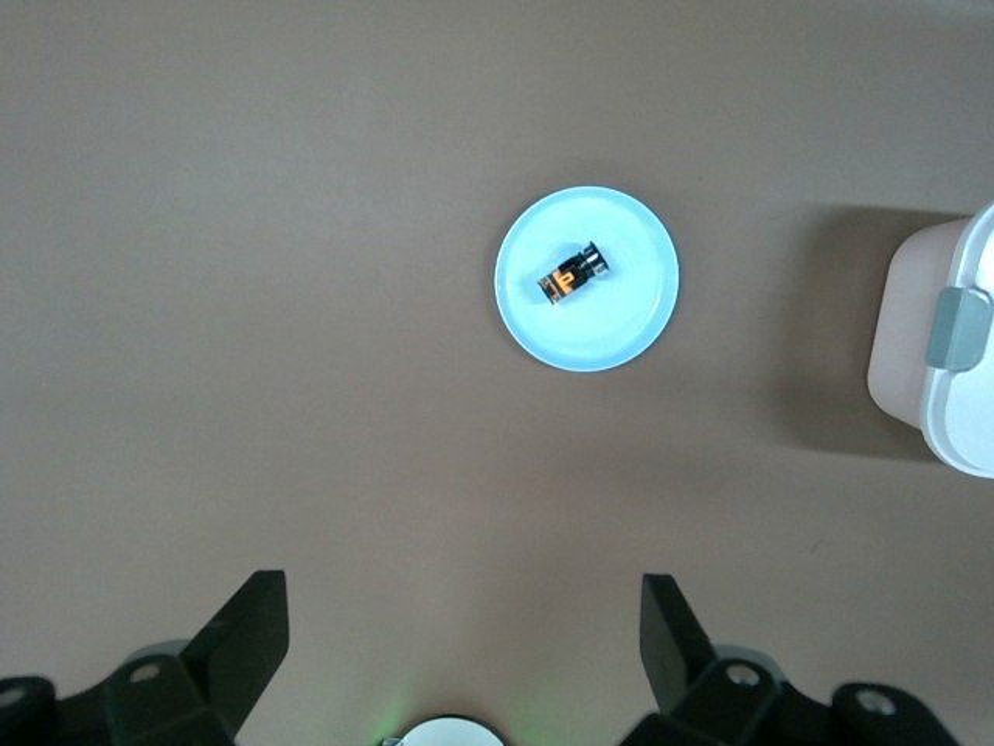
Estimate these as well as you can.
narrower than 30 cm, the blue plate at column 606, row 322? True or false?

true

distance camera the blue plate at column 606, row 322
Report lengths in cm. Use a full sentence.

Looking through the camera, the blue plate at column 606, row 322 is about 62.5 cm away.

